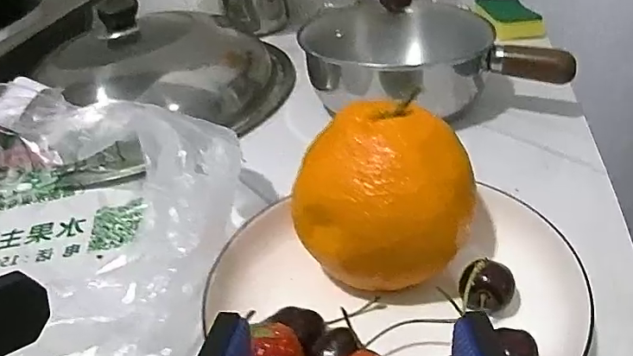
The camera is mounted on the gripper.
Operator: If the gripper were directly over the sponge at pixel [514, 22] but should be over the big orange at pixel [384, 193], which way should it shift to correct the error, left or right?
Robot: Left
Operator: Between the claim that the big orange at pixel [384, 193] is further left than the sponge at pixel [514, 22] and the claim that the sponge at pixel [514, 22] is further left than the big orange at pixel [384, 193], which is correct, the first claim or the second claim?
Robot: The first claim
